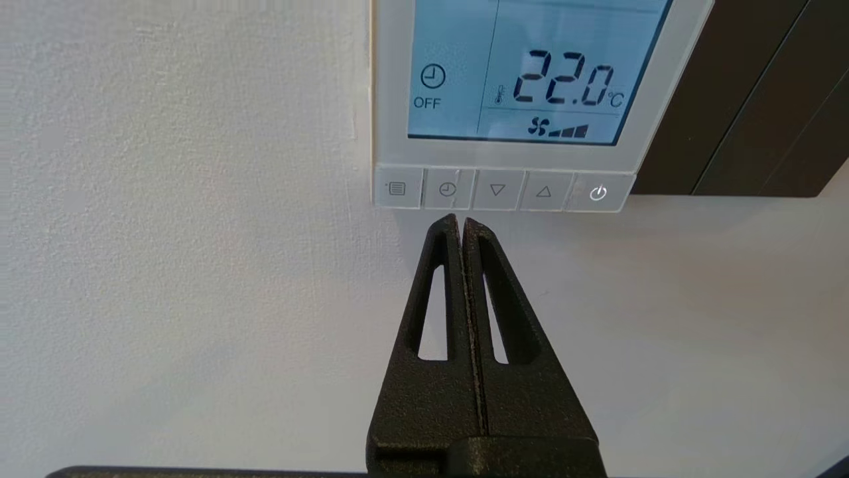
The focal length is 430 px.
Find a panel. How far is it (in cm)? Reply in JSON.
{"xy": [392, 80], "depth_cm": 11.4}
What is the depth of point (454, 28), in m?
0.108
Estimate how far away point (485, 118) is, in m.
0.124
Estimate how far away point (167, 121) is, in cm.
13.0
